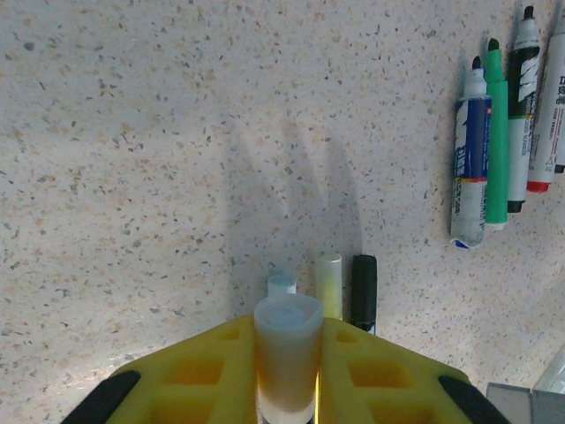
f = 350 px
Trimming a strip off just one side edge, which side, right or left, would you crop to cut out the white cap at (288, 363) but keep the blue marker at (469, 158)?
left
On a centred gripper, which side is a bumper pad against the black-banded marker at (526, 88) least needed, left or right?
left
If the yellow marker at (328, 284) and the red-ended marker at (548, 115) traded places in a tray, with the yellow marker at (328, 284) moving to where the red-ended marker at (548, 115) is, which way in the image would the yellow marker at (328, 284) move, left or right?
right
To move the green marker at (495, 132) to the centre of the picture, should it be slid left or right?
left
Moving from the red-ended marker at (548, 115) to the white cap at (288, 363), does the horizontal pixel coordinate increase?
no
